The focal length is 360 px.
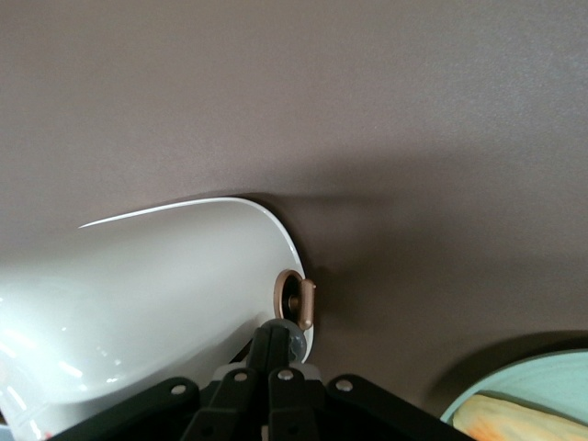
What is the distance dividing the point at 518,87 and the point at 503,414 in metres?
0.176

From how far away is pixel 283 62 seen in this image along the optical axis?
0.722 ft

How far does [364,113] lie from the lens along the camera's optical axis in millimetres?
210

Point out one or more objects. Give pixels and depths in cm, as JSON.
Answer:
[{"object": "toaster button", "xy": [289, 341], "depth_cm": 14.1}]

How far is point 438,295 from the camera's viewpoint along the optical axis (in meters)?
0.218

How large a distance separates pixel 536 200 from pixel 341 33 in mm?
143

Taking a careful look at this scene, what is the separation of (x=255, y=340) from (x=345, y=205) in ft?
0.371

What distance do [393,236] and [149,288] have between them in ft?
0.473

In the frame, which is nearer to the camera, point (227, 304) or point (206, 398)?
point (206, 398)

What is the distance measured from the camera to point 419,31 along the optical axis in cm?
19.0

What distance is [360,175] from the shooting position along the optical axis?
0.219 m

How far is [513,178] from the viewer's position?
190 mm

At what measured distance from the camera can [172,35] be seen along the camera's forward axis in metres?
0.244

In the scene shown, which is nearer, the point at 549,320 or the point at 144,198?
the point at 549,320

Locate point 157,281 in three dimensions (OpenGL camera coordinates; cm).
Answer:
(-5.7, -2.5, -14.3)

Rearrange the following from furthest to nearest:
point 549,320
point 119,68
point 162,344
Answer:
point 119,68 > point 549,320 > point 162,344

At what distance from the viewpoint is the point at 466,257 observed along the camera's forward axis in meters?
0.208

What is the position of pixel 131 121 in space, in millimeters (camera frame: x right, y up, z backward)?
(-129, 77, -272)
